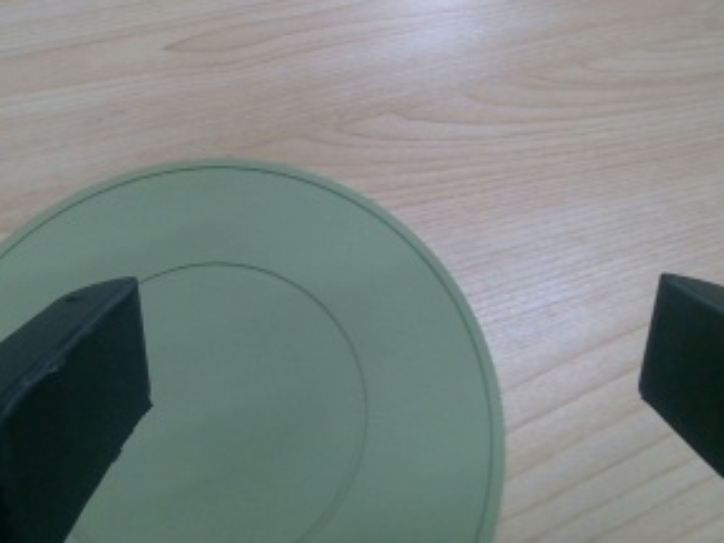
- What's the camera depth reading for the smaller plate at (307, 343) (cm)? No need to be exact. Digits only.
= 15
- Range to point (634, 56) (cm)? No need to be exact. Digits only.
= 23
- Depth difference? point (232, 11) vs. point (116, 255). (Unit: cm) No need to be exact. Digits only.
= 5
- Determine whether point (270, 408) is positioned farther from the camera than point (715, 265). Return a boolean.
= False
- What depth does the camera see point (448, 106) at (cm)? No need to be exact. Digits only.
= 20
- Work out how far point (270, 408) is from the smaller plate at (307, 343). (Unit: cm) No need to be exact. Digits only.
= 2
